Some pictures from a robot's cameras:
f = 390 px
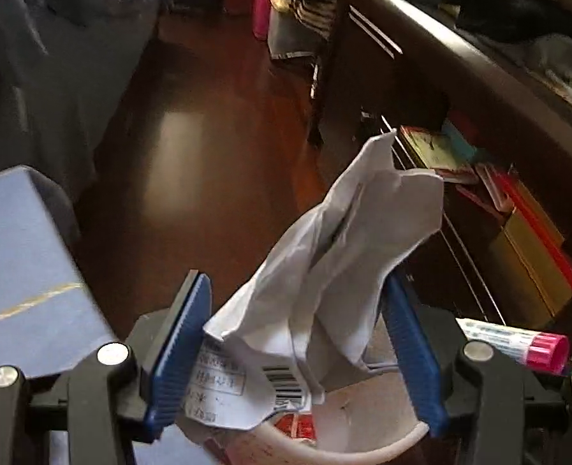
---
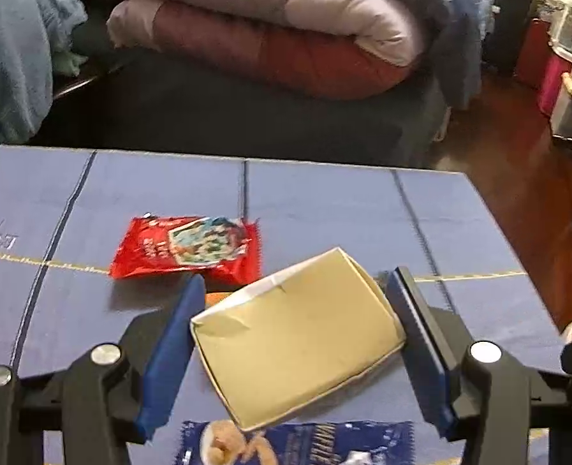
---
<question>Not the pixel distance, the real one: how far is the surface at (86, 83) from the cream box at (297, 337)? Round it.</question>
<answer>Going straight from the surface at (86, 83) to the cream box at (297, 337) covers 71 centimetres.</answer>
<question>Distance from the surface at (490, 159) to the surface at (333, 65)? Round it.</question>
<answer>The real-world distance between the surface at (333, 65) and the surface at (490, 159) is approximately 128 centimetres.</answer>
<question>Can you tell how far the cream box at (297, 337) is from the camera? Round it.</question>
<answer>The cream box at (297, 337) lies at roughly 10 centimetres from the camera.</answer>
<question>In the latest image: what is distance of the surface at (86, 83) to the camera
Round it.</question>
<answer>The estimated depth of the surface at (86, 83) from the camera is 63 centimetres.</answer>
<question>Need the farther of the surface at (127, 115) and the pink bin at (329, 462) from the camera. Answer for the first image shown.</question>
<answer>Comparing the surface at (127, 115) with the pink bin at (329, 462), the object at greater depth is the surface at (127, 115).</answer>
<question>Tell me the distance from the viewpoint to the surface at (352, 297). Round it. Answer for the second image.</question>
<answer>The camera sees the surface at (352, 297) at a depth of 11 centimetres.</answer>
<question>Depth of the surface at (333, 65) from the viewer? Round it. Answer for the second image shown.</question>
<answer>The estimated depth of the surface at (333, 65) from the camera is 46 centimetres.</answer>
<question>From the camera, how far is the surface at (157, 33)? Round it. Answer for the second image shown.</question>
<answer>Relative to the camera, the surface at (157, 33) sits at a depth of 56 centimetres.</answer>
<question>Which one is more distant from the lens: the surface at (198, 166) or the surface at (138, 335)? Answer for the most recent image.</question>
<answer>Of the surface at (198, 166) and the surface at (138, 335), the camera is farther from the surface at (198, 166).</answer>
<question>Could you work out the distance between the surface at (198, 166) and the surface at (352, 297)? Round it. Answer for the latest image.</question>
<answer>The segment joining the surface at (198, 166) and the surface at (352, 297) has a length of 31 centimetres.</answer>
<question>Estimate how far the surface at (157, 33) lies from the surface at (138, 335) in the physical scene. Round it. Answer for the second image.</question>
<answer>Taking depth into account, the surface at (138, 335) and the surface at (157, 33) are 61 centimetres apart.</answer>
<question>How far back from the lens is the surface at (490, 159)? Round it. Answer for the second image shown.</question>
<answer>The surface at (490, 159) is at a depth of 146 centimetres.</answer>
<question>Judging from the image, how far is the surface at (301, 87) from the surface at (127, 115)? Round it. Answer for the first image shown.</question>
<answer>The vector from the surface at (301, 87) to the surface at (127, 115) has a length of 83 centimetres.</answer>
